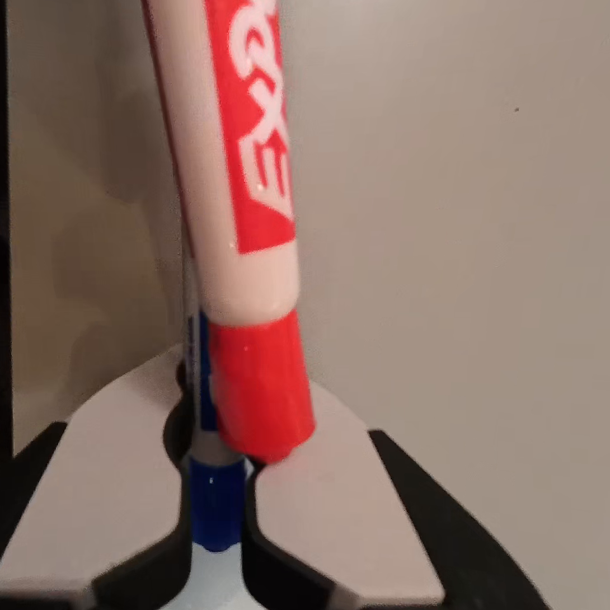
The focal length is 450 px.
point column 325, row 189 camera depth = 168 mm
deeper of the red marker at column 235, row 102 and the blue marker at column 215, row 503 = the blue marker
distance the red marker at column 235, row 102 to the blue marker at column 215, row 503 = 91 mm
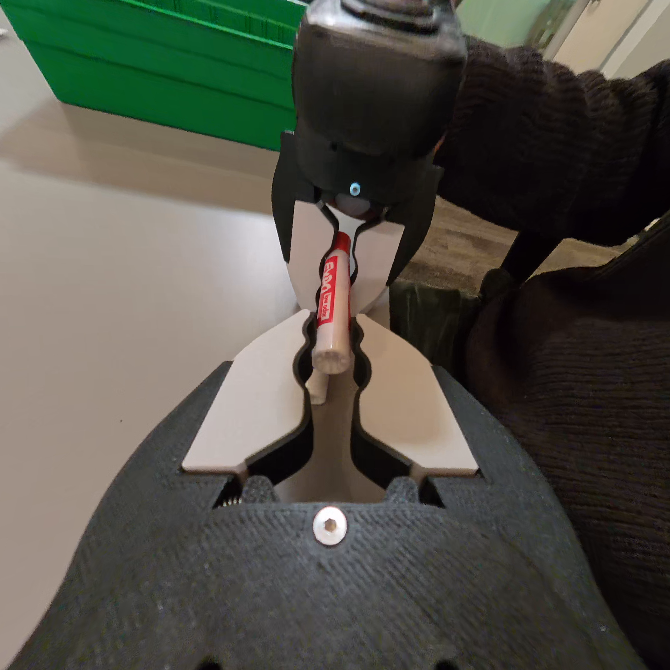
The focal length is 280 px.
point column 551, row 233 camera depth = 300 mm
deeper of the beige table at column 109, row 308 and the green plastic crate at column 163, row 65 = the green plastic crate
distance point column 339, row 421 to the beige table at column 109, row 308 = 182 mm
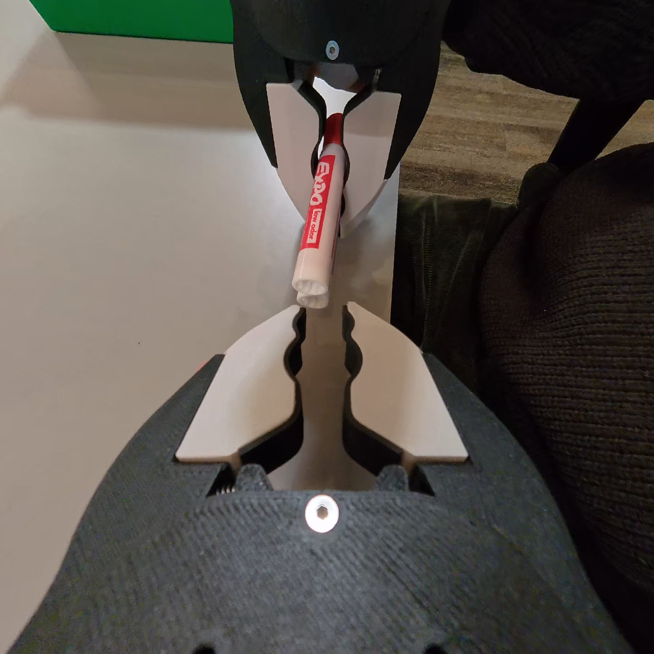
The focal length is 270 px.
the white table at column 124, row 230 camera depth = 217 mm
deeper of point column 522, row 341 and the red dry-erase markers at column 320, row 226 = point column 522, row 341
distance the white table at column 124, row 230 to point column 138, row 204 = 27 mm
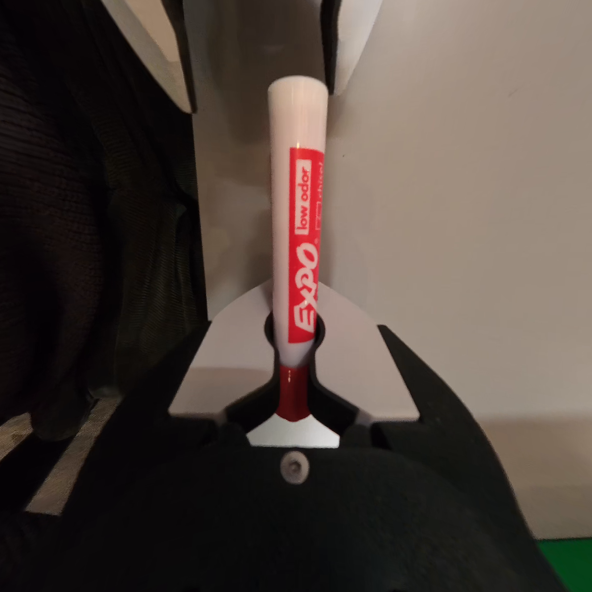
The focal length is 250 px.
point column 157, row 560 camera depth = 39 mm
deeper of point column 440, row 3 and the white marker at column 298, row 192 = point column 440, row 3
distance the white marker at column 298, row 192 to point column 479, row 88 = 133 mm
